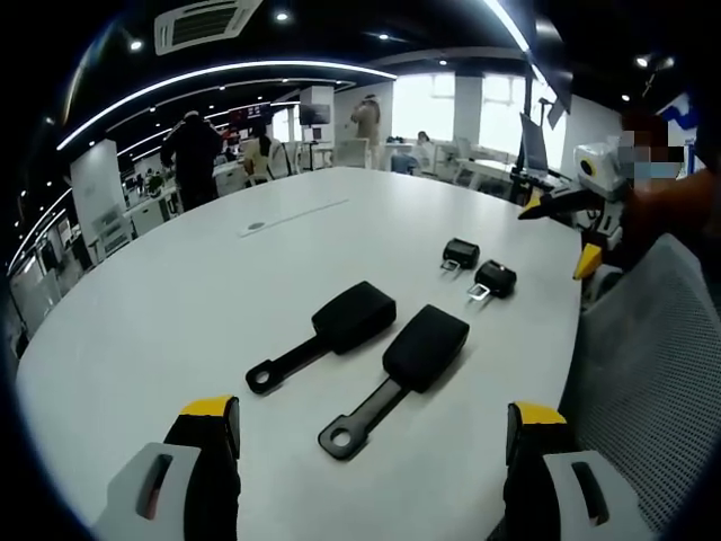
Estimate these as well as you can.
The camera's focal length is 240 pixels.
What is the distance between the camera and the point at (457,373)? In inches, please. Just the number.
7.6
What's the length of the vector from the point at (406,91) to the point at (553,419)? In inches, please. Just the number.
216.8
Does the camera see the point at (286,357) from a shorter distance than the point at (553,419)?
No
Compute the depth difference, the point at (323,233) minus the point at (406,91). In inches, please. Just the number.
-128.0
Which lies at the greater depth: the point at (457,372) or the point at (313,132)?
point at (313,132)
